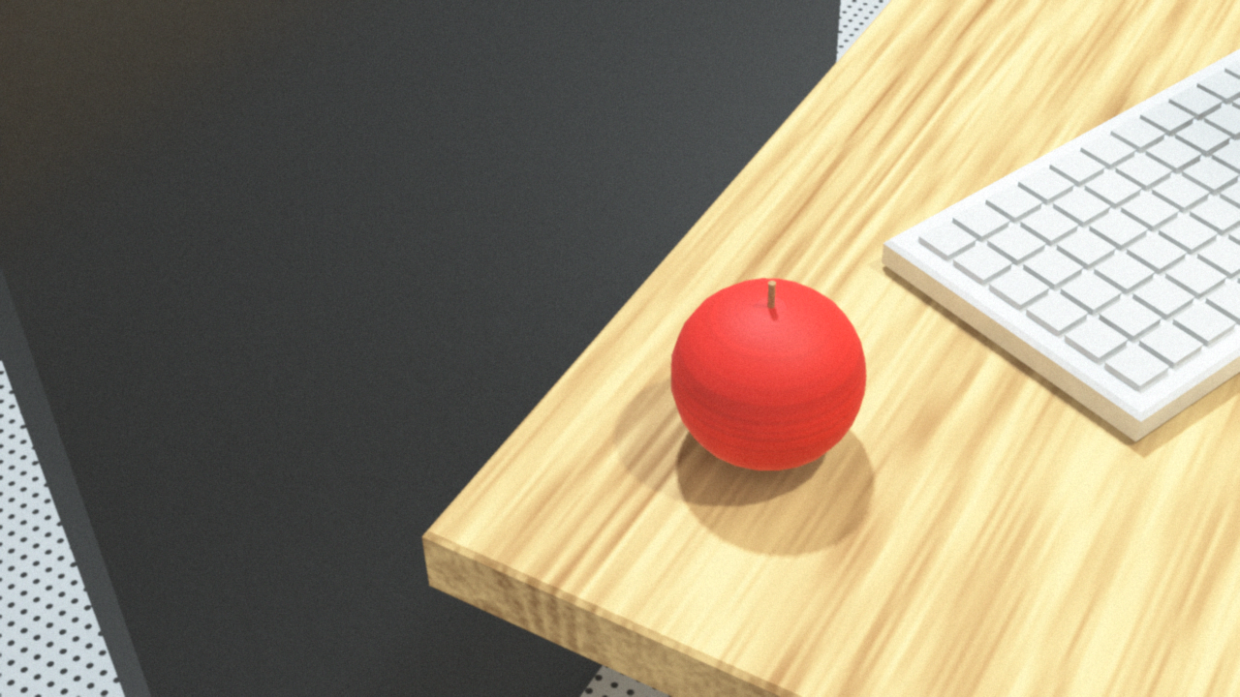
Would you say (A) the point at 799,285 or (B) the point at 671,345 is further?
(B) the point at 671,345

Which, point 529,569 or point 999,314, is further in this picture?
point 999,314

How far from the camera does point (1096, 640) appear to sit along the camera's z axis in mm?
544

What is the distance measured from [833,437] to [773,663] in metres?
0.08

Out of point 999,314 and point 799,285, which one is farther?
point 999,314

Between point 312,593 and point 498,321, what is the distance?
0.612 ft

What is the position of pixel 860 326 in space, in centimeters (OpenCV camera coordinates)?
(9.3, -0.8, 65.9)

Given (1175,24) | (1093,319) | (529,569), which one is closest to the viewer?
(529,569)

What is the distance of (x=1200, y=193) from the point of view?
68.9cm

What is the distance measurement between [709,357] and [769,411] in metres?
0.03

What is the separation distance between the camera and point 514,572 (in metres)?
0.57

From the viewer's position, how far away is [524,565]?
573 mm

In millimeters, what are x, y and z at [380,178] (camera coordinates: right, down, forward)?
(-113, -80, 800)

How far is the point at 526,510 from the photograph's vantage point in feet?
1.94

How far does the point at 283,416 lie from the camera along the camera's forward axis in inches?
31.27

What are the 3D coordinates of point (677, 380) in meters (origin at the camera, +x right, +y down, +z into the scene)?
(0.020, 0.011, 0.583)

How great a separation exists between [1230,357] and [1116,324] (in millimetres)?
42

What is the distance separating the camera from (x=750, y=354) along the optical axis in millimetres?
563

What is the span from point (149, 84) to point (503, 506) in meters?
0.21

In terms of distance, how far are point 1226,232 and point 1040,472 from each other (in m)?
0.15

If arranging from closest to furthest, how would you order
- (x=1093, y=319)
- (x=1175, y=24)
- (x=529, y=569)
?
(x=529, y=569), (x=1093, y=319), (x=1175, y=24)

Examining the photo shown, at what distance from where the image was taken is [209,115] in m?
0.68

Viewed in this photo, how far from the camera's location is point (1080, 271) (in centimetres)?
65.6
